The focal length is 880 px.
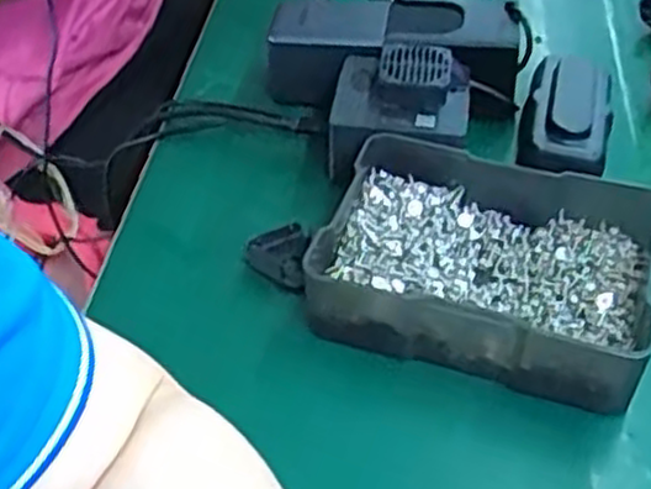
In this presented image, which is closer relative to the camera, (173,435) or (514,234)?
(173,435)

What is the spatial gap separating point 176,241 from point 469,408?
0.190 meters

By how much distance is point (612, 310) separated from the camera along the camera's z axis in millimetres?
428

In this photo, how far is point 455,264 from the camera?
1.501 ft

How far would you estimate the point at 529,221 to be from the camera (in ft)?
1.564

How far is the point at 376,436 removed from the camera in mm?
400

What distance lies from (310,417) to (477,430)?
3.06 inches

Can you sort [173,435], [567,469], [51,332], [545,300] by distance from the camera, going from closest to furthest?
1. [51,332]
2. [173,435]
3. [567,469]
4. [545,300]

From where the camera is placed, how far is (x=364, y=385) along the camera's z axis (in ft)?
1.374

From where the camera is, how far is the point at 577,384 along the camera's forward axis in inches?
15.64

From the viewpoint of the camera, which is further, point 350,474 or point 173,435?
point 350,474

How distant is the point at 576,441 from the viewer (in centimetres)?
39.3

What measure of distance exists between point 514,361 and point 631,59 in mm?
330

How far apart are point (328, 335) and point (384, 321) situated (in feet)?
0.113

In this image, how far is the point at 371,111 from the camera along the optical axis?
503 millimetres

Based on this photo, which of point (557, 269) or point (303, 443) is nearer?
point (303, 443)

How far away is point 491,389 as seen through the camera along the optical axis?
0.414 metres

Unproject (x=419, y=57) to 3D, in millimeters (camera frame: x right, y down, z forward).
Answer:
(55, -109, 513)

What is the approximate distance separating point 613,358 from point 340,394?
0.126 m

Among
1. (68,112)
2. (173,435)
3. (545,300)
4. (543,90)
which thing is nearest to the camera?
(173,435)

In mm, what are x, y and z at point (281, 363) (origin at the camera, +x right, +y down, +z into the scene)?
(-22, 59, 437)

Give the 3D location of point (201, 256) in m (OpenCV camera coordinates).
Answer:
(-0.069, 0.007, 0.488)

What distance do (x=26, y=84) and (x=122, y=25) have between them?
10.8 centimetres
